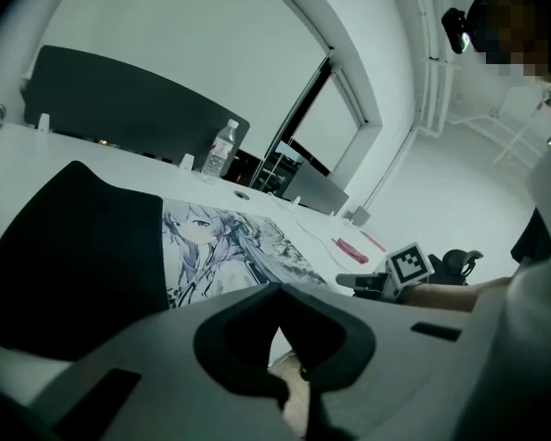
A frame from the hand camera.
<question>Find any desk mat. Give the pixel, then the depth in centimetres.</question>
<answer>(x=220, y=249), 27 cm</answer>
